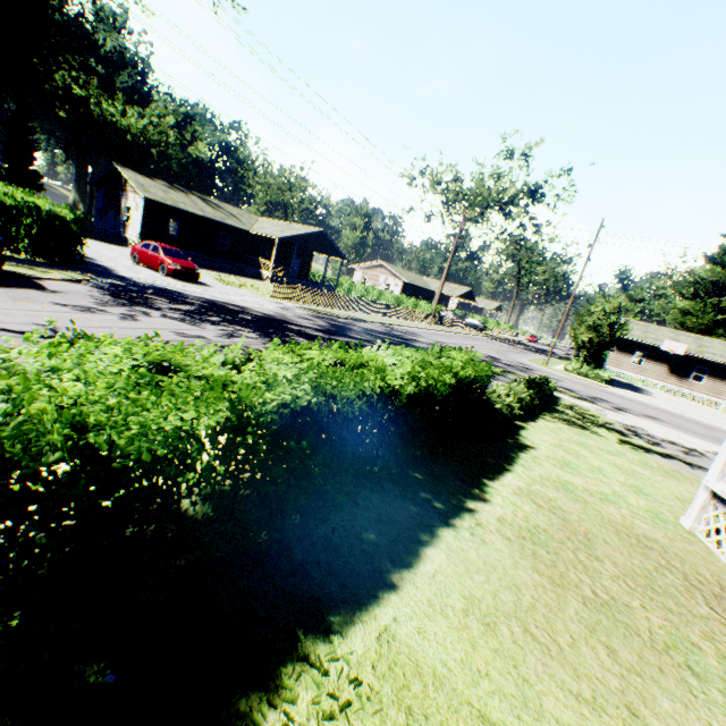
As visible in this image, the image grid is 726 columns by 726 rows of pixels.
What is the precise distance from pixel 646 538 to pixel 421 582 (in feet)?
15.3

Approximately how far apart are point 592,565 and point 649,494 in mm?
4542

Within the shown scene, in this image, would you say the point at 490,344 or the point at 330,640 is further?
the point at 490,344

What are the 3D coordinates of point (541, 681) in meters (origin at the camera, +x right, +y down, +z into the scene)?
(1.48, 2.64, 3.02)

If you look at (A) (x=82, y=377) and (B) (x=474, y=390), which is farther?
(B) (x=474, y=390)

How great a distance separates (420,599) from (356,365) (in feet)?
8.82

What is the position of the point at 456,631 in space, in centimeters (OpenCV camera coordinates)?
(84, 241, 326)

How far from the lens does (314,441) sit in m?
3.68

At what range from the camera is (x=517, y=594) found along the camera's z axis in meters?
3.90

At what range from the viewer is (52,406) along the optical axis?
1875 mm

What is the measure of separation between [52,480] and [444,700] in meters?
3.00

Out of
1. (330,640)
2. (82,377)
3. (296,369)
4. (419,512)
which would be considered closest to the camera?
(82,377)

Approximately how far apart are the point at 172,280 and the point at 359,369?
18840 millimetres

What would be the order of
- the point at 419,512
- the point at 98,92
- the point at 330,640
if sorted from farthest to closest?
the point at 98,92
the point at 419,512
the point at 330,640

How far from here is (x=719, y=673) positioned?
362 cm

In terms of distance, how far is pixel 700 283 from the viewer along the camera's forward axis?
146ft

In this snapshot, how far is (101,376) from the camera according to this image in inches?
89.6

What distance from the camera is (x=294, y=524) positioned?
4012 millimetres

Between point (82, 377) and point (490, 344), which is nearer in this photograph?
point (82, 377)

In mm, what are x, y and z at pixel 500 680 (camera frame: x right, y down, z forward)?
(1112, 2559, 2930)

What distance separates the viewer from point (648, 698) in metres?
3.13

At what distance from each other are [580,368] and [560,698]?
3145 centimetres

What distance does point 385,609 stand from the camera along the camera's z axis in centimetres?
327
